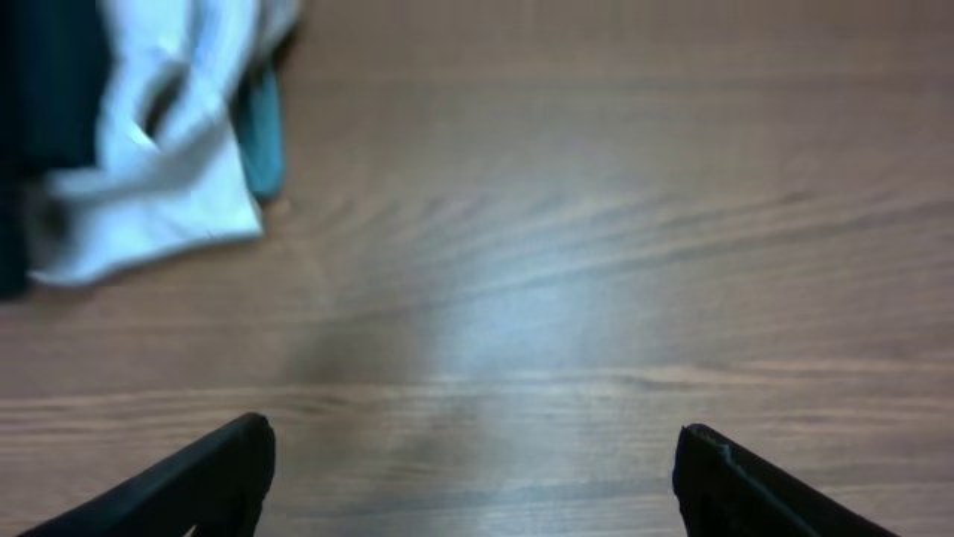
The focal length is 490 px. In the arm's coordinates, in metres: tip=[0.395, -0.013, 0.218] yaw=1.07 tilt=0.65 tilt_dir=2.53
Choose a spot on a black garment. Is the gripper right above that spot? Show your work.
Black garment: at (54, 45)
Spot straight below the gripper: (448, 387)
Offset right in the image ~ -0.171 m
Offset up in the image ~ 0.145 m
Image right, in the arm's axes = (cos(yaw), sin(yaw)) = (cos(1.07), sin(1.07)) = (0.480, 0.877)
Image up, in the arm's axes = (-sin(yaw), cos(yaw)) = (-0.877, 0.480)
Move = offset right * image right + offset up * image up = -0.171 * (0.480, 0.877) + 0.145 * (-0.877, 0.480) = (-0.209, -0.080) m
Goal = tip + move = (0.395, -0.013) + (-0.209, -0.080) = (0.186, -0.093) m
Length of the move = sqrt((-0.209)**2 + (-0.080)**2) = 0.224 m
Lined up (within 0.02 m)? 0.224 >= 0.02, so no
